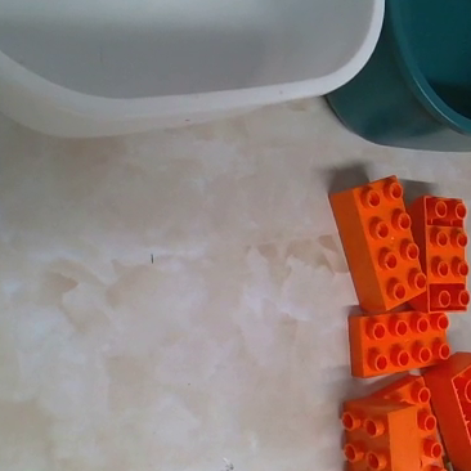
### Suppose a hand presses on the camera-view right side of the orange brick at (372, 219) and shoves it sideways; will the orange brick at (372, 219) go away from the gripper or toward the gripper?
Toward the gripper.

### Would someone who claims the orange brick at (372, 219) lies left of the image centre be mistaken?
Yes.

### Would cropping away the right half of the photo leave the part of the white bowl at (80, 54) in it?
Yes.

